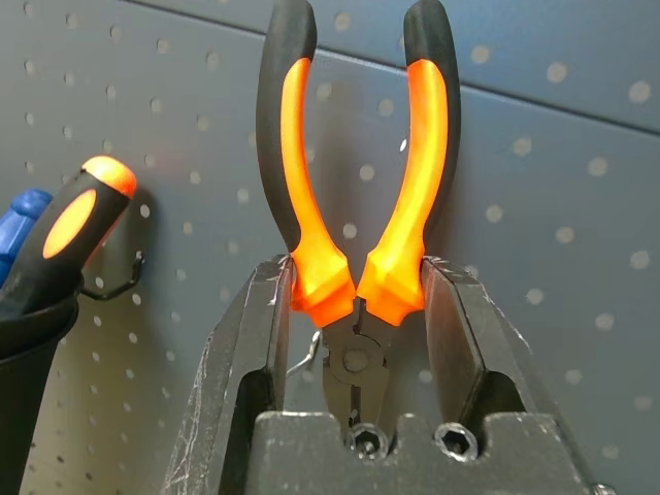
[INFO] Euclidean the spot at pixel (325, 93)–the metal hook at (306, 359) (cm): 11.8
[INFO] nearest to cam (the spot at pixel (635, 137)|the metal hook at (306, 359)): spot at pixel (635, 137)
[INFO] the spot at pixel (141, 260) / the spot at pixel (431, 112) distance (cm): 16.5
[INFO] the spot at pixel (137, 213) ↔ the spot at pixel (645, 87) distance (cm): 21.1
[INFO] the spot at pixel (325, 93) or the spot at pixel (645, 87) nearer camera: spot at pixel (645, 87)
[INFO] estimated depth of the spot at pixel (431, 112) (cm): 10.9
[INFO] range delta the spot at pixel (141, 260) minus the spot at pixel (375, 162) (cm): 5.0
